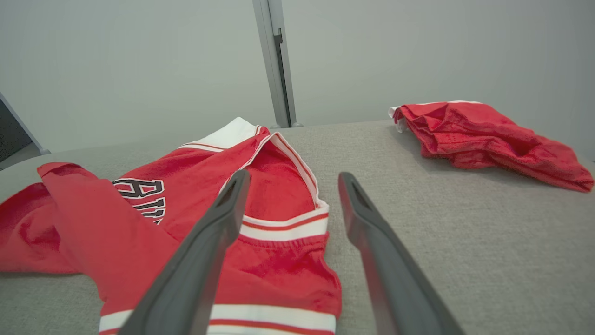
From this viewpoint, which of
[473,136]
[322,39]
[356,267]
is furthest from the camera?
[322,39]

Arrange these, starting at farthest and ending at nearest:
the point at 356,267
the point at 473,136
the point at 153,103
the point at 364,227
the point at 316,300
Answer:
the point at 153,103, the point at 473,136, the point at 356,267, the point at 316,300, the point at 364,227

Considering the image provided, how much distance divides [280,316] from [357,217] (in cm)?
10.1

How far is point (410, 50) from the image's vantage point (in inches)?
22.70

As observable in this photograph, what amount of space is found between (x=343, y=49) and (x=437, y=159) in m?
0.440

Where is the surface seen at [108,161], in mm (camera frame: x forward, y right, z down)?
(383, -321, -6)

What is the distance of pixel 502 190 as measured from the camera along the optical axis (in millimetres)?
217

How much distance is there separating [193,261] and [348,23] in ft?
2.098

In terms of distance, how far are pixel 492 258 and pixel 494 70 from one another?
2.111 feet

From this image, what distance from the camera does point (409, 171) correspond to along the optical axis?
0.256 metres

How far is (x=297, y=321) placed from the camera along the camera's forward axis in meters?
0.136

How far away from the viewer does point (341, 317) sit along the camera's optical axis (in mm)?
146

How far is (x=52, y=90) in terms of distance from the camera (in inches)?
29.16

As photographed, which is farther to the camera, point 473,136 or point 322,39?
point 322,39

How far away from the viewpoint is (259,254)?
6.92 inches

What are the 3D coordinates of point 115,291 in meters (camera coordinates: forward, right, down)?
(0.158, -0.130, 0.090)

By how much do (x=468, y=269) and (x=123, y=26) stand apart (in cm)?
87.8

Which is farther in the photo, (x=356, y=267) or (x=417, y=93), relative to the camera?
(x=417, y=93)

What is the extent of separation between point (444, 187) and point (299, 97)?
1.708 feet

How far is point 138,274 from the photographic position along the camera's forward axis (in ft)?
0.554

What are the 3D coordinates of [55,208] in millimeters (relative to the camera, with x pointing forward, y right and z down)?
(213, -235, 42)

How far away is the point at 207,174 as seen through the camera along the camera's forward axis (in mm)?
270

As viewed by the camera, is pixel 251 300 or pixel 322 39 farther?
pixel 322 39
